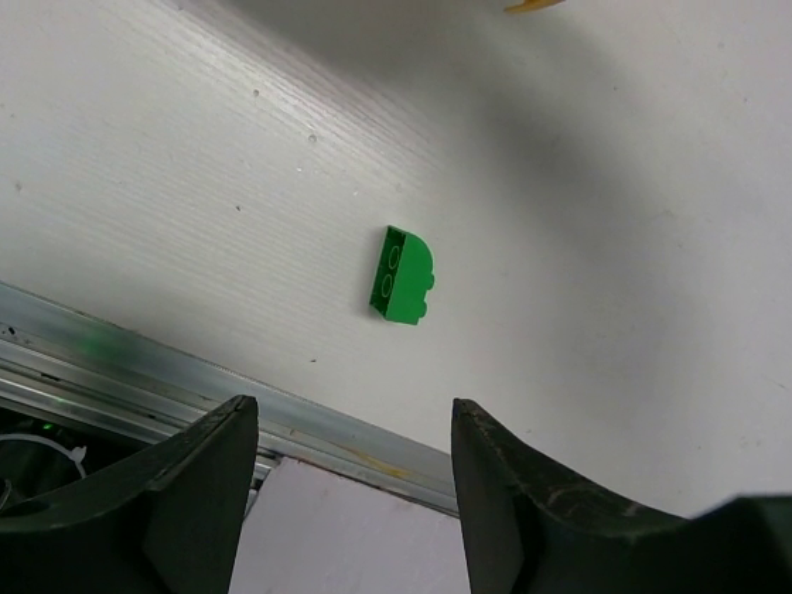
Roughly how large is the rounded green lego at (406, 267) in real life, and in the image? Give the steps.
Physical size ≈ 4.7 cm
Opposite edges: (392, 322), (416, 234)
Size in the image = √((416 − 392)² + (322 − 234)²) = 91 px
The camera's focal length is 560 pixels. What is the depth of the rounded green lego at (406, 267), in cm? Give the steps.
Distance from the camera = focal length × physical size / size in the image = 560 × 4.7 / 91 = 28.9 cm
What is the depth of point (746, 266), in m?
0.394
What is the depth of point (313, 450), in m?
0.347
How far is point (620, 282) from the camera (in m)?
0.368
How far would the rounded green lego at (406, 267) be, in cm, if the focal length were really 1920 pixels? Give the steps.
Distance from the camera = focal length × physical size / size in the image = 1920 × 4.7 / 91 = 99.2 cm
